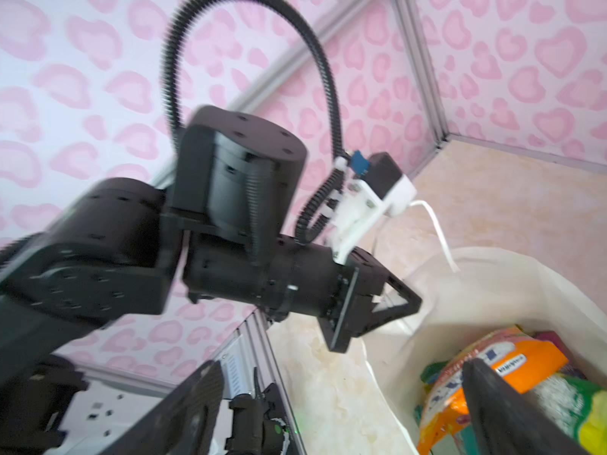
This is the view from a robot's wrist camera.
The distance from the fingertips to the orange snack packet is seventeen centimetres.
